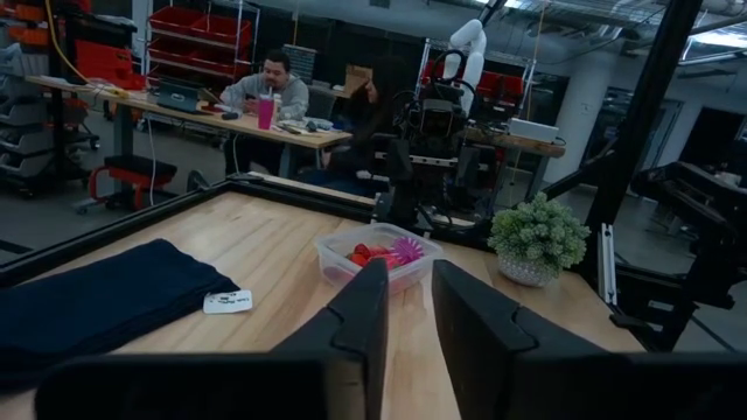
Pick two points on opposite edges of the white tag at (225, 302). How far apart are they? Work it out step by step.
Physical size ≈ 5.0 cm
Opposite edges: (204, 305), (251, 299)
Apparent size = √((251 − 204)² + (305 − 299)²) = 47 px
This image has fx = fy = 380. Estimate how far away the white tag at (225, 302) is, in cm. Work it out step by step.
Distance from the camera = focal length × physical size ÷ apparent size = 380 × 5.0 ÷ 47 = 40.4 cm
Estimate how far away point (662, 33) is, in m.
0.627
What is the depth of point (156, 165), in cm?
264.6
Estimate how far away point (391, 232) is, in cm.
63.0
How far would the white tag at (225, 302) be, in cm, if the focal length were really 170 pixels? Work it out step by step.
Distance from the camera = focal length × physical size ÷ apparent size = 170 × 5.0 ÷ 47 = 18.1 cm
